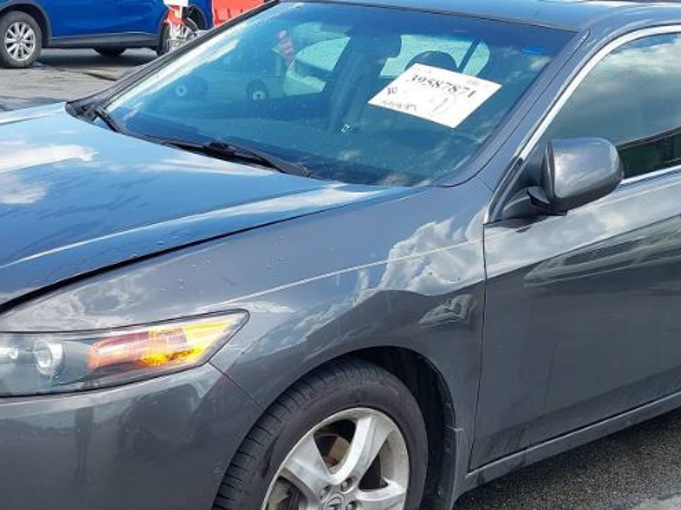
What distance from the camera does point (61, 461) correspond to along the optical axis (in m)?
2.39

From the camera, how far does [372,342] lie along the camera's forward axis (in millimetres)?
2875

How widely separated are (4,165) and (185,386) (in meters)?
1.11

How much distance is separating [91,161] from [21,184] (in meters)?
0.28

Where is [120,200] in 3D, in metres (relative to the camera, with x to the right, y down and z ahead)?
(-0.55, -0.14, 2.96)

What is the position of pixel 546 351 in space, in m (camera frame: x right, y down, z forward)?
(0.58, 0.27, 3.40)

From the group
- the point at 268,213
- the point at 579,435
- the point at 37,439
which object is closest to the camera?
the point at 37,439

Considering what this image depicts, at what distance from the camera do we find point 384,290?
2906mm

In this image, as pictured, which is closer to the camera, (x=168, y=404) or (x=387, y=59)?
(x=168, y=404)

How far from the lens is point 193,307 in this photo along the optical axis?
257 centimetres

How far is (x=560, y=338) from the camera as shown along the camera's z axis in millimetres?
3438

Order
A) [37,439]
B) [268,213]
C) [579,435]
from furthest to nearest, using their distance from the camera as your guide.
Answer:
[579,435]
[268,213]
[37,439]

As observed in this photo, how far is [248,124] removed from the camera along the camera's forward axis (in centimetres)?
367

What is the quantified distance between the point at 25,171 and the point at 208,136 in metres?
0.63

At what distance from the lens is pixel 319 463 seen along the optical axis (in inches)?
112

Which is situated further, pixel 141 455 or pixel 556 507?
pixel 556 507

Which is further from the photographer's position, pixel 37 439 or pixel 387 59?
pixel 387 59

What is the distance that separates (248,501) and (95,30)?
558 inches

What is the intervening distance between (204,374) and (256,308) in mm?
211

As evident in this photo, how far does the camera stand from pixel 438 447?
325 centimetres

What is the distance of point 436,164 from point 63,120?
1297 millimetres

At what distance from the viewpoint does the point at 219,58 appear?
413 centimetres

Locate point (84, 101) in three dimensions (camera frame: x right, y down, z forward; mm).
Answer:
(-896, -538, 4168)
